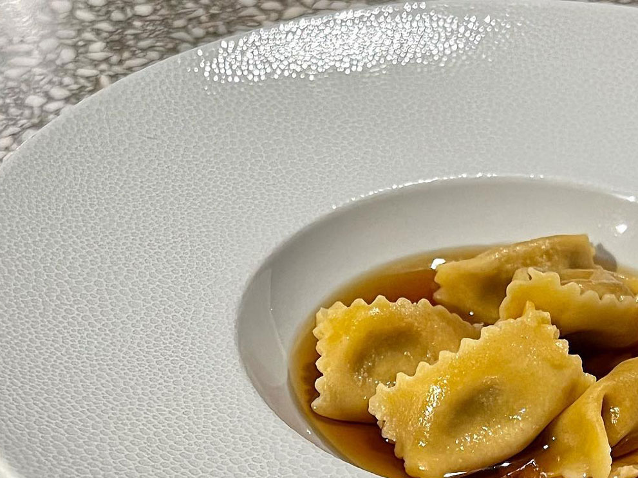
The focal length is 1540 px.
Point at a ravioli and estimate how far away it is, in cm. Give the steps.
Pixel: (479, 399)
Endpoints: (394, 444), (568, 352)
Apparent size = sqrt((568 - 394)^2 + (444 - 352)^2) = 197 px
Real size: about 4.2 cm
Depth = focal length * real size / apparent size = 1540 * 4.2 / 197 = 32.8 cm
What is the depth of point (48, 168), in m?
0.352
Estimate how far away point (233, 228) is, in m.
0.352
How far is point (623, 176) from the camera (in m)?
0.366
